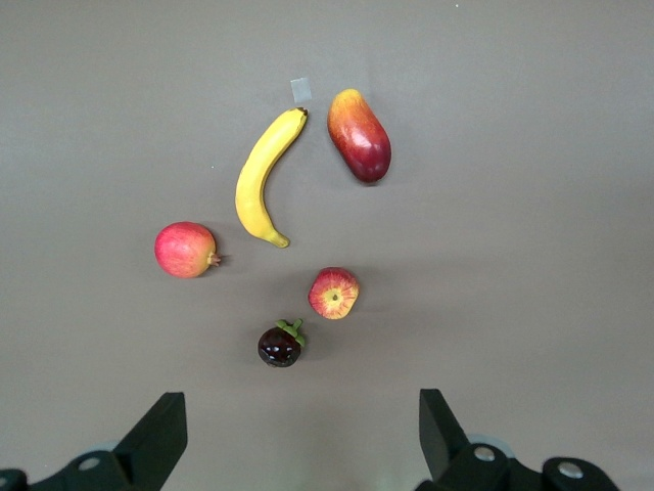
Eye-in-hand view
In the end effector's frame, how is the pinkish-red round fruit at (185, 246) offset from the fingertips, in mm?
left 180 millimeters, up 36 millimeters, forward 357 millimeters
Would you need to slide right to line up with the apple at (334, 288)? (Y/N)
Y
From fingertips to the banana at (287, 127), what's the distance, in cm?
roughly 41.6 centimeters
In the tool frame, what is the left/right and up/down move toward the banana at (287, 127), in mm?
left 46 millimeters, up 190 millimeters
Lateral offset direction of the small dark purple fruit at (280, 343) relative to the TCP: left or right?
left
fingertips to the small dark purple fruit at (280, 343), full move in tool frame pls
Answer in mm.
left 60 millimeters, down 102 millimeters, forward 382 millimeters
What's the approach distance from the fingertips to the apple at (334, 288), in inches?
roughly 14.2 inches
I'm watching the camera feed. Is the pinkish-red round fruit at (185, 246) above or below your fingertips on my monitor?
above
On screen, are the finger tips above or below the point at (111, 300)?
below
